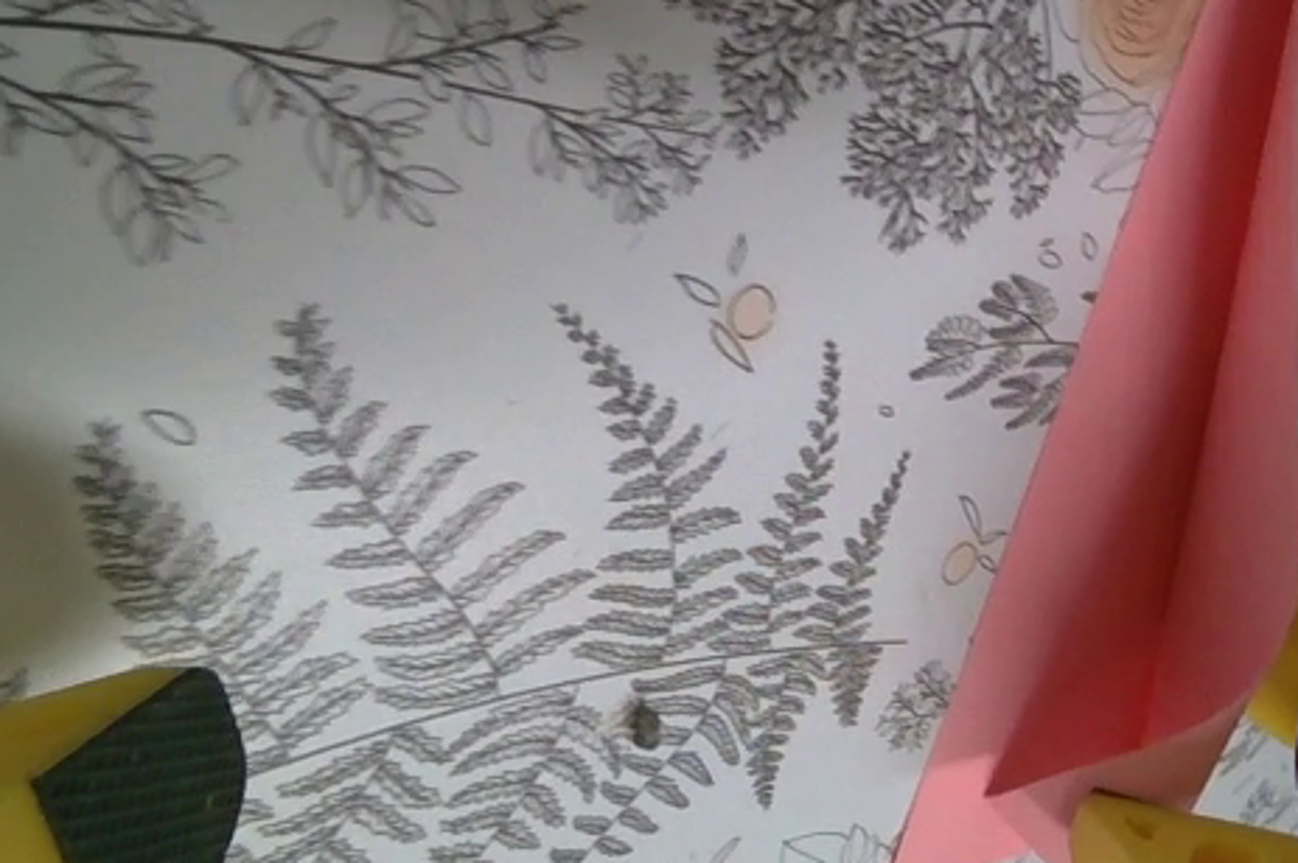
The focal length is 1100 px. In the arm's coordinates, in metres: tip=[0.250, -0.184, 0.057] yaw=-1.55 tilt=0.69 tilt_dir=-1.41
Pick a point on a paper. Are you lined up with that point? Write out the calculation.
Paper: pixel (1212, 368)
Where the gripper would land if lowered straight down: (514, 506)
Offset right in the image ≈ 0.151 m
Offset up in the image ≈ -0.026 m (measured in the arm's xy plane; from this camera angle, the point appears above the landing spot)
Image right, in the arm's axes = (cos(yaw), sin(yaw)) = (cos(-1.55), sin(-1.55)) = (0.021, -1.000)
Image up, in the arm's axes = (-sin(yaw), cos(yaw)) = (1.000, 0.021)
Move = offset right × image right + offset up × image up = 0.151 × (0.021, -1.000) + (-0.026) × (1.000, 0.021) = (-0.023, -0.152) m
New position = tip + move = (0.250, -0.184) + (-0.023, -0.152) = (0.227, -0.336) m
Distance to move = √((-0.023)² + (-0.152)²) = 0.154 m
Lined up (within 0.02 m)? 0.154 ≥ 0.02, so no
